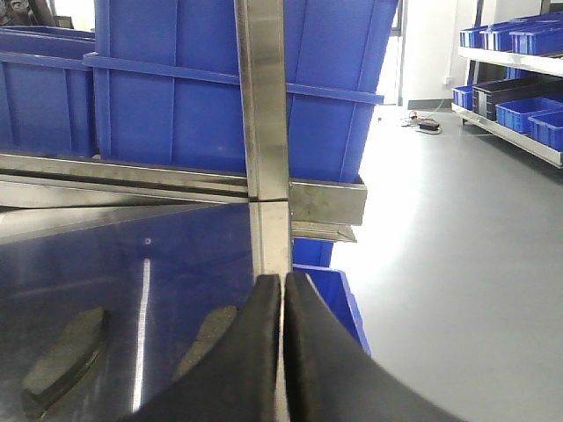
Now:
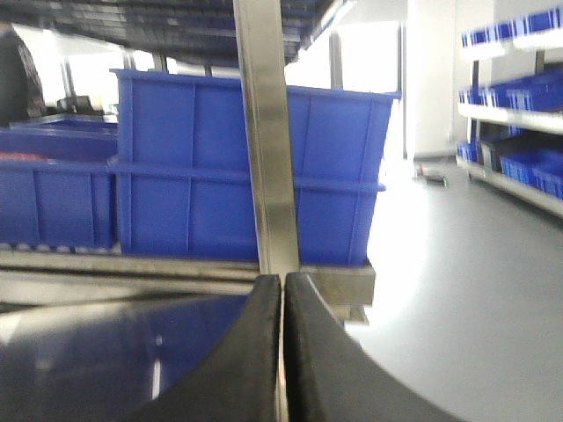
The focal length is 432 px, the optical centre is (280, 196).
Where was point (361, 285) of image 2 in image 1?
[352, 201]
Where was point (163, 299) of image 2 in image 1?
[145, 205]
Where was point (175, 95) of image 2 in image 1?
out of view
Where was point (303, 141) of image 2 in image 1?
[299, 40]
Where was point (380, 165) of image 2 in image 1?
[380, 74]
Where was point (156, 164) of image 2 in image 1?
[136, 61]
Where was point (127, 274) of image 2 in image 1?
[106, 180]
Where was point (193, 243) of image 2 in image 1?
[178, 151]
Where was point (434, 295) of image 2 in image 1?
[420, 235]
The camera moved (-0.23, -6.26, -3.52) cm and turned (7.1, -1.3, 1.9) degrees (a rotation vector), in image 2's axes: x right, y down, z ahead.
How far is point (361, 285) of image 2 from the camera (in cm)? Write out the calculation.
Same point in image 1: (352, 201)
Lens distortion: small
Corrected for the turn = (352, 201) rotated by (-7.1, 1.3, -1.9) degrees = (364, 252)
Shift in y = 252 - 285 = -33 px
Pixels from centre = 252 - 196 = 56 px
Depth = (focal length · move down - pixels from centre · move ahead) / shift = (432 · (-6.26) - 56 · (-3.52)) / (-33) = (-2704.32 - (-197.12)) / (-33) = -2507.2 / (-33) = 76.0 cm
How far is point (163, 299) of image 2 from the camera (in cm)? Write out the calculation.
Same point in image 1: (145, 205)
Lens distortion: small
Corrected for the turn = (145, 205) rotated by (-7.1, 1.3, -1.9) degrees = (156, 263)
Shift in y = 263 - 299 = -36 px
Pixels from centre = 263 - 196 = 67 px
Depth = (focal length · move down - pixels from centre · move ahead) / shift = (432 · (-6.26) - 67 · (-3.52)) / (-36) = (-2704.32 - (-235.84)) / (-36) = -2468.48 / (-36) = 68.6 cm
